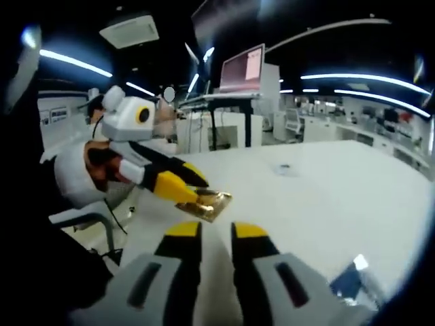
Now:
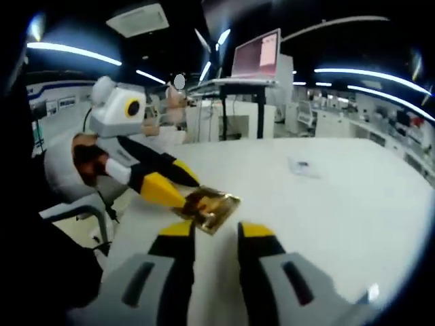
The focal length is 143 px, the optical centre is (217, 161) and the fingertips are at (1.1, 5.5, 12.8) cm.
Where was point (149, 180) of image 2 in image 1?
[163, 177]
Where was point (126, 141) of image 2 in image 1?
[137, 146]
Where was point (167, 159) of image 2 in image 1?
[177, 162]
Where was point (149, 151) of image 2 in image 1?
[159, 155]
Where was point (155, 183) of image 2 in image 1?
[170, 180]
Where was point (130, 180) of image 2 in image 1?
[143, 179]
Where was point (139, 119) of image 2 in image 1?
[149, 125]
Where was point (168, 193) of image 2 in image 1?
[182, 190]
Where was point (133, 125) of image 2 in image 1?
[143, 132]
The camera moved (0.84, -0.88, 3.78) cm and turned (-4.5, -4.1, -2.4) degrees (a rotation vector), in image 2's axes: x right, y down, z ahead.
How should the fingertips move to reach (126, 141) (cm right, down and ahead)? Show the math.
Match in image 1: (137, 146)
Lens distortion: too large to triangulate
Depth by eye ≈ 16.9 cm
Right of the camera ≈ -12.6 cm
Down from the camera ≈ -2.7 cm
From the fingertips = (right, down, depth) - fingertips = (-12.6, -2.7, 16.9) - (1.1, 5.5, 12.8) = (-13.7, -8.2, 4.1) cm
Would closing now pinch that exact spot? no
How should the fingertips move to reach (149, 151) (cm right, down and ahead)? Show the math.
Match in image 1: (159, 155)
Lens distortion: too large to triangulate
Depth by eye ≈ 18.3 cm
Right of the camera ≈ -9.5 cm
Down from the camera ≈ -1.3 cm
From the fingertips = (right, down, depth) - fingertips = (-9.5, -1.3, 18.3) - (1.1, 5.5, 12.8) = (-10.6, -6.8, 5.5) cm
Would closing now pinch that exact spot? no
